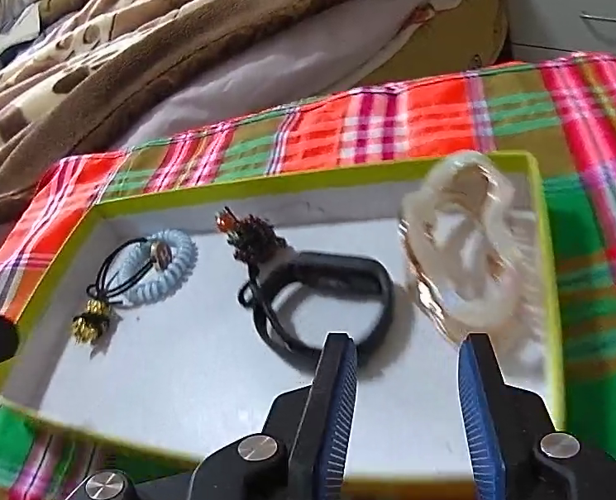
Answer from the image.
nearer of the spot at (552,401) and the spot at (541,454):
spot at (541,454)
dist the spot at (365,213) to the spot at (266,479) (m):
0.203
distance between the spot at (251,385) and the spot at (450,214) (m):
0.114
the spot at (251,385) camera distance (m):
0.221
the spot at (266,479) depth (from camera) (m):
0.075
